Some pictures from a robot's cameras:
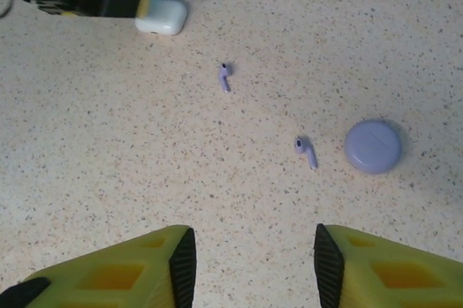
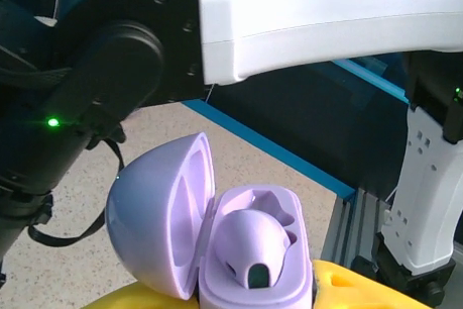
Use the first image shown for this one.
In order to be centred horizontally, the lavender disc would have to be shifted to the left.
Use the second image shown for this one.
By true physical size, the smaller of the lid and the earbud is the earbud.
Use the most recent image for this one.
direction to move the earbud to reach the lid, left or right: left
